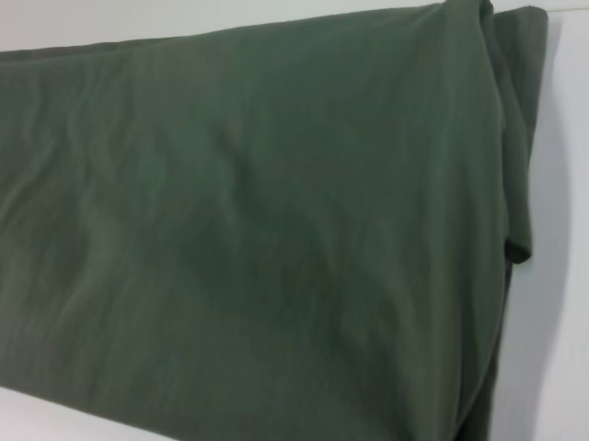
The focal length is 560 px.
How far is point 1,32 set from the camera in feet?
1.543

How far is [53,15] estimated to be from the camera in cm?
45.8
